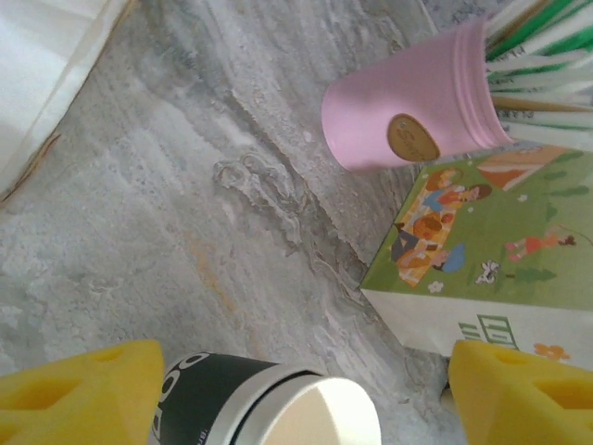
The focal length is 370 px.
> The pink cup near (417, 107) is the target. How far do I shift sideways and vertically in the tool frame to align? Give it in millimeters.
right 89, then up 31
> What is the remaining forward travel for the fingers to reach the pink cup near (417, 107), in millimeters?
233
